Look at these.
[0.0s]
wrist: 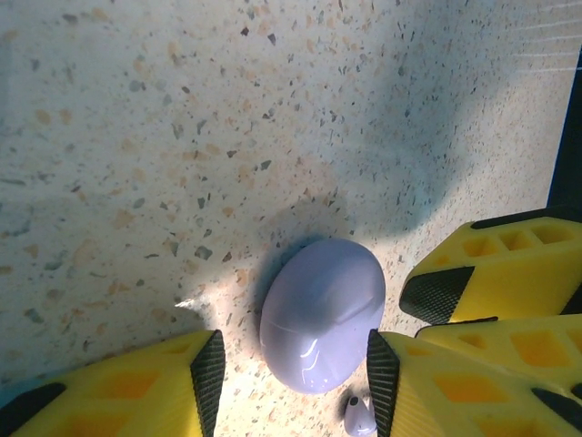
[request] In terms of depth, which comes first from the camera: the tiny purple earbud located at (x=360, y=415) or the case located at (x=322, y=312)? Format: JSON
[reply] {"answer": "case"}
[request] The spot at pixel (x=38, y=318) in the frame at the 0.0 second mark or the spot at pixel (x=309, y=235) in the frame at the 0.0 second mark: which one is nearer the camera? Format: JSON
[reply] {"answer": "spot at pixel (x=38, y=318) in the frame at the 0.0 second mark"}
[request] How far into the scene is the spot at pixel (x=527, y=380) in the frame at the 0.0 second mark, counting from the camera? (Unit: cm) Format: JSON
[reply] {"answer_cm": 6.4}
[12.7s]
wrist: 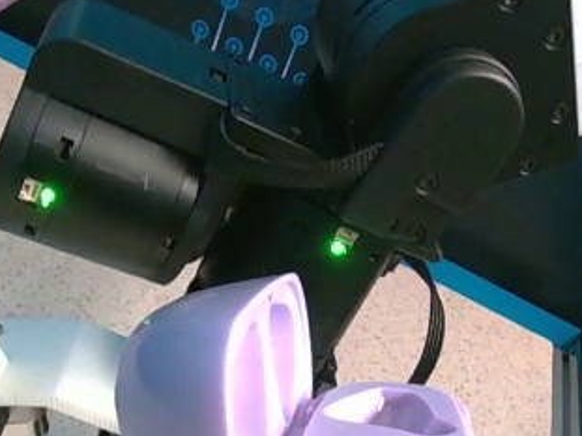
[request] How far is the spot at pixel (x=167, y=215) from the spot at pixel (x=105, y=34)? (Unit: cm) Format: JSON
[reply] {"answer_cm": 5.0}
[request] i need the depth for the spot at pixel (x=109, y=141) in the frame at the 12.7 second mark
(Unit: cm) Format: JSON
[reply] {"answer_cm": 20.6}
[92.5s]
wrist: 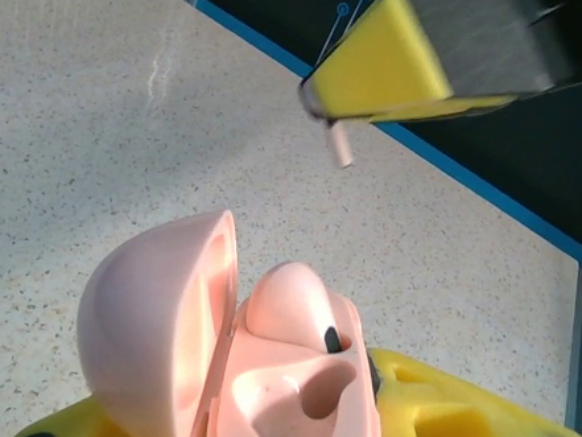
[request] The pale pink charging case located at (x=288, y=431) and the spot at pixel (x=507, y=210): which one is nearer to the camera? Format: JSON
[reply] {"answer": "pale pink charging case located at (x=288, y=431)"}
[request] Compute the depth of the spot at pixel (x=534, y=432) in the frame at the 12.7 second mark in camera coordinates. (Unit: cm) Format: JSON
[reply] {"answer_cm": 53.3}
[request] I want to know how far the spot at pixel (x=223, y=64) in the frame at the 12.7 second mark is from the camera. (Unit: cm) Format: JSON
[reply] {"answer_cm": 22.8}
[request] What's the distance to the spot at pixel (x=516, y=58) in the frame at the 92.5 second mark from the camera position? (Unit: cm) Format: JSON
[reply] {"answer_cm": 14.9}
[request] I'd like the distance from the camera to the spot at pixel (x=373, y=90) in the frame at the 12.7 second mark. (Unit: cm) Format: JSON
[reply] {"answer_cm": 19.3}
